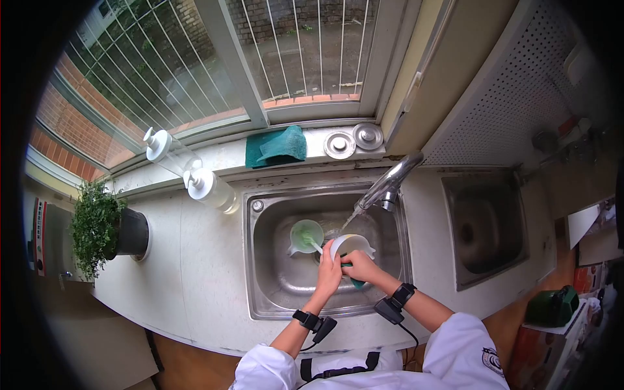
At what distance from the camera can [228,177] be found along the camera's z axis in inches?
23.14

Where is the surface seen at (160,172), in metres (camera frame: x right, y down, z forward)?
(-0.589, -0.106, 0.512)

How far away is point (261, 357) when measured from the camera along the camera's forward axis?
10.86 inches

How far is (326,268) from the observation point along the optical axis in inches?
18.29

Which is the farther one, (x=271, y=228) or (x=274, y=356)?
(x=271, y=228)

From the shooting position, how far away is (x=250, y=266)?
1.812 ft

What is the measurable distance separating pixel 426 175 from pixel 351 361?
613 mm

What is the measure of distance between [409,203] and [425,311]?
0.35 m

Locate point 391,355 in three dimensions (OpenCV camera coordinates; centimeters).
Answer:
(18.2, 44.2, 43.1)

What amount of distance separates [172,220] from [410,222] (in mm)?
846

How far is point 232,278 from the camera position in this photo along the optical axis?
0.54m

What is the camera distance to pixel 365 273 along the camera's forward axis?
44.3cm

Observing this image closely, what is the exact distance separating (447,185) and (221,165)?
0.74m

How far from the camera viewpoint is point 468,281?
20.54 inches

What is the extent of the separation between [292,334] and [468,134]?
2.008 ft

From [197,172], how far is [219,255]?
0.912ft

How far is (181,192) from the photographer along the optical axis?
601 mm

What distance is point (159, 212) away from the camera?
597 mm

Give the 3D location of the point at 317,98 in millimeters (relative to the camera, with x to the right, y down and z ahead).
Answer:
(-37, -367, 631)
